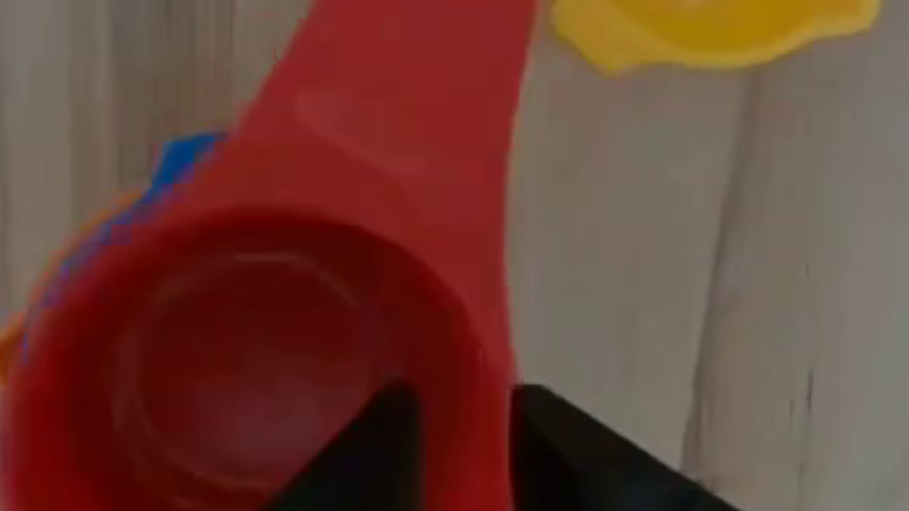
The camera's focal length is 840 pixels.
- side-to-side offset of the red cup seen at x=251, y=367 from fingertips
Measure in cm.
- Left 3.5 centimetres
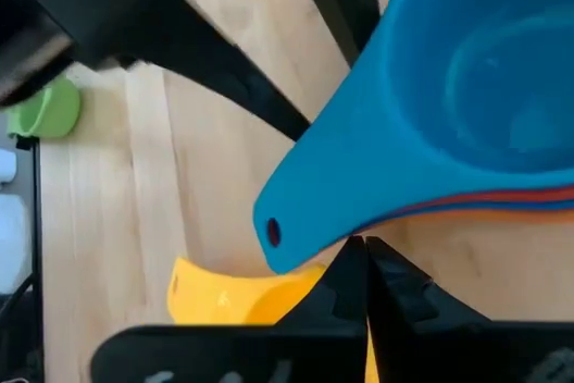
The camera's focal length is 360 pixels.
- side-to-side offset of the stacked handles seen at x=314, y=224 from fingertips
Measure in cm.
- Left 1.6 centimetres
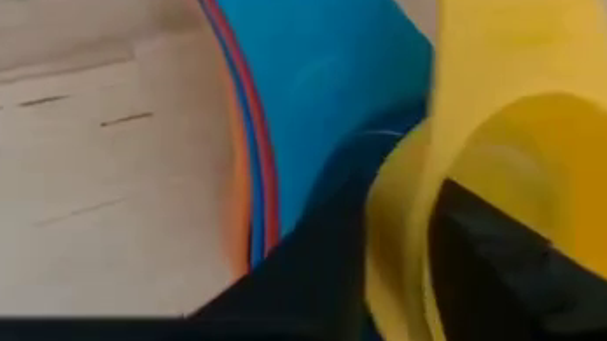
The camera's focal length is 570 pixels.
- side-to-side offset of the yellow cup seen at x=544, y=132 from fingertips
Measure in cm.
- Right 2.9 centimetres
